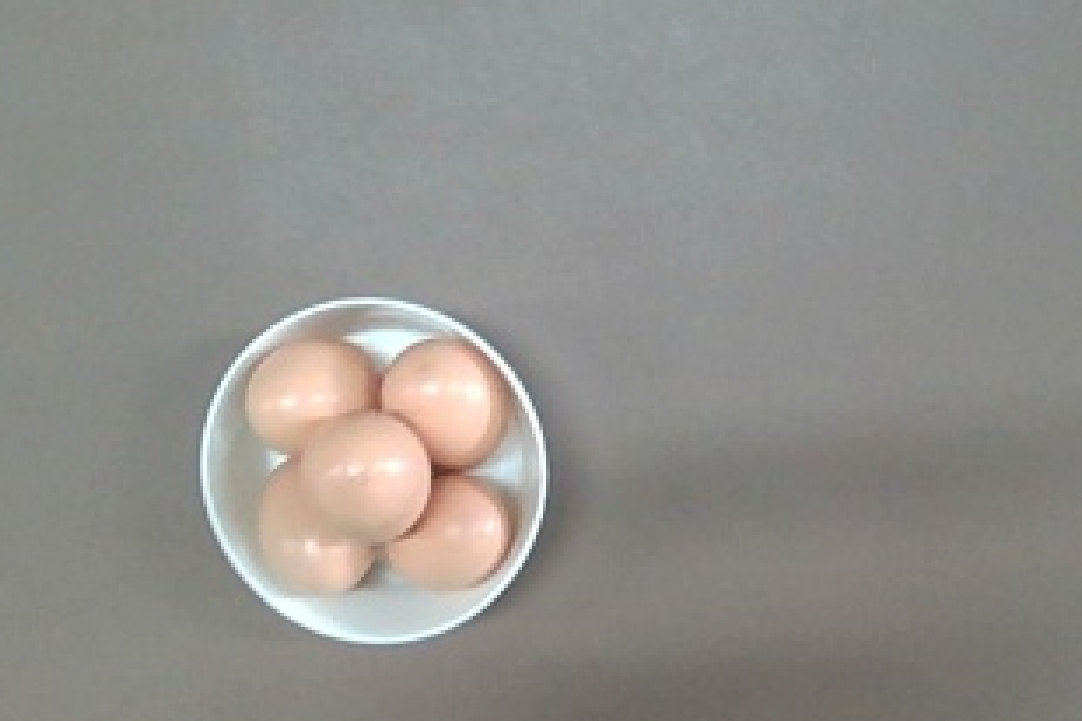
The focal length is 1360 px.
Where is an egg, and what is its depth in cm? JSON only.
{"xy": [306, 383], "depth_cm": 45.5}
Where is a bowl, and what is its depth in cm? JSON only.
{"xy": [383, 610], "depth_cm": 48.4}
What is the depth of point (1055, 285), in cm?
48.4
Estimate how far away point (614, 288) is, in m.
0.491
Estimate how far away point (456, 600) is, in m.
0.476
